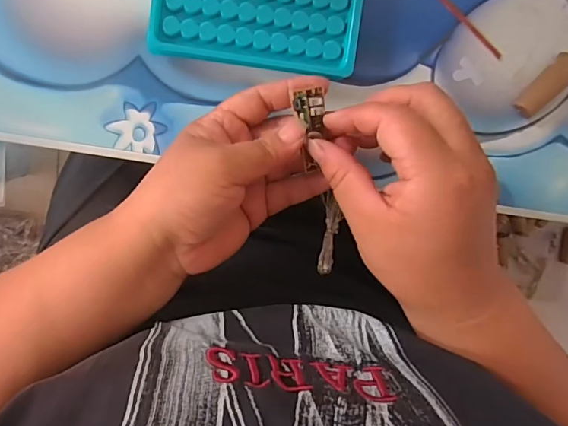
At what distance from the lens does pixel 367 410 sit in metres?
0.205

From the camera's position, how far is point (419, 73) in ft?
1.035

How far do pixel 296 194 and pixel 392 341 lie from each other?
3.76 inches

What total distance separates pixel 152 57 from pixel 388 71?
0.535 feet

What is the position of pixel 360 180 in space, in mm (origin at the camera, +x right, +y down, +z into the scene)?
(38, -19, 240)

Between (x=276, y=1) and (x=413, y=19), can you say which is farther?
(x=413, y=19)

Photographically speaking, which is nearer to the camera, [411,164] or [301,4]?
[411,164]

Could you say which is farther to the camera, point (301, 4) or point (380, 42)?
point (380, 42)

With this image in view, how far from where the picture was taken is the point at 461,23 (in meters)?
0.317

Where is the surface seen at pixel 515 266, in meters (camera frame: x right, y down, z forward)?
(0.308, 0.067, 0.678)

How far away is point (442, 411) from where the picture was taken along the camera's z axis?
0.727 ft

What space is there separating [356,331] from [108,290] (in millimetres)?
136

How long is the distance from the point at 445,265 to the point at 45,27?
0.878 ft

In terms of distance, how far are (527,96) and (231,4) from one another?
0.219 m

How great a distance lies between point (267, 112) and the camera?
264 millimetres

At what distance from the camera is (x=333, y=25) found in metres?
0.279

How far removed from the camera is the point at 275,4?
0.872ft

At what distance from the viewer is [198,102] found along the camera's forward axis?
275 millimetres

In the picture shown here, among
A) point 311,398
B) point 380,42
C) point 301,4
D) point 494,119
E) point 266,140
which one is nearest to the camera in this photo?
point 311,398

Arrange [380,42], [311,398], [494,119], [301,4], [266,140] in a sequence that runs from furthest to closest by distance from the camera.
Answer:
1. [494,119]
2. [380,42]
3. [301,4]
4. [266,140]
5. [311,398]

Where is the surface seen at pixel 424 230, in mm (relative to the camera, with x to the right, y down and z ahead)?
(63, 7, 221)

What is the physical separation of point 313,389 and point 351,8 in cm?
22.4

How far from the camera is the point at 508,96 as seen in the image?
13.13 inches
